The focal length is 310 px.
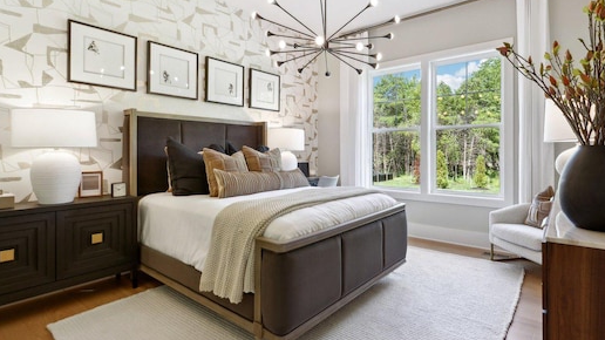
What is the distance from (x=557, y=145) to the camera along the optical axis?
3.14 m

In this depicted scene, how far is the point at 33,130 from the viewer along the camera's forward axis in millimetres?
2182

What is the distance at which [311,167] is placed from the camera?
5.12m

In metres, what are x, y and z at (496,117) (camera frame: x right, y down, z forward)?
(2.34, -0.63, 3.60)

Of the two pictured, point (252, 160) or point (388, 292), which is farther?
point (252, 160)

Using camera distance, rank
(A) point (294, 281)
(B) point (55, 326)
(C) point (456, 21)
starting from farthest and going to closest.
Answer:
(C) point (456, 21)
(B) point (55, 326)
(A) point (294, 281)

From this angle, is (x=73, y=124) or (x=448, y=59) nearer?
(x=73, y=124)

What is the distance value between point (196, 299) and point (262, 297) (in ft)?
2.36

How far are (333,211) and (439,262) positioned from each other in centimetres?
177

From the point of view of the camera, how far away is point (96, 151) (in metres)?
2.88

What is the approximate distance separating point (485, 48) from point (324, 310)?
11.4 feet

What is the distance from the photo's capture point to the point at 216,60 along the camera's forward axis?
3681 mm

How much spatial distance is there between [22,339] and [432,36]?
188 inches

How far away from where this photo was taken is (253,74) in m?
4.12

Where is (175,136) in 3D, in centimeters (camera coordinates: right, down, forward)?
(-129, -35, 323)

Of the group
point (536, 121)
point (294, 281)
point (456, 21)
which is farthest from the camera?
point (456, 21)

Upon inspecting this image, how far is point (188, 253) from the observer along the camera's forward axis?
2.20m

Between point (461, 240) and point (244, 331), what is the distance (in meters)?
2.93

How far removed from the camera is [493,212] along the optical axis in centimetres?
312

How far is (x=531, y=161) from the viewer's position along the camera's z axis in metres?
3.20

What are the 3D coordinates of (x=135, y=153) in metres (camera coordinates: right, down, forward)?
(-1.50, -0.16, 2.89)

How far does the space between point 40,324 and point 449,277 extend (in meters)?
3.12

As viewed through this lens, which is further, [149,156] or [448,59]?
[448,59]
